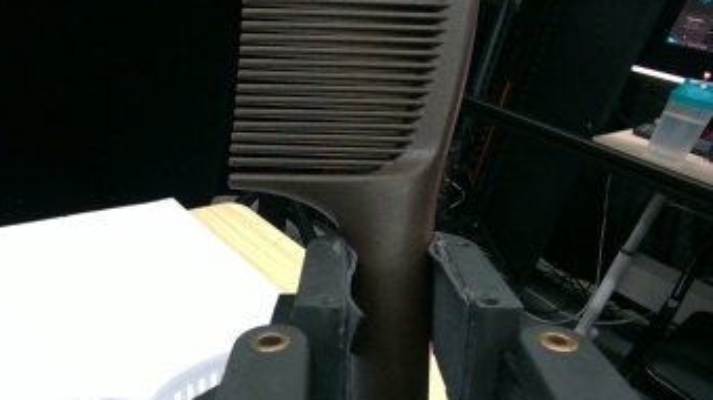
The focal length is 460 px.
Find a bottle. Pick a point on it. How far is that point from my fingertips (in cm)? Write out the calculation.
Where the fingertips would meet: pixel (386, 270), depth ~ 11.2 cm
Bottle: pixel (697, 102), depth ~ 88.1 cm
Forward = object depth - fingertip depth = 88.1 - 11.2 = 76.9 cm
Right of the fingertips ~ 66.5 cm
Down from the fingertips ~ -28.1 cm
Distance = sqrt(forward**2 + right**2 + down**2) = sqrt(76.9**2 + 66.5**2 + (-28.1)**2) = 105.5 cm
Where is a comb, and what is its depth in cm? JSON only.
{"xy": [356, 55], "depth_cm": 9.6}
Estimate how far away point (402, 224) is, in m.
0.094
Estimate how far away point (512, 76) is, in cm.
180.0
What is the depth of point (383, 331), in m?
0.095
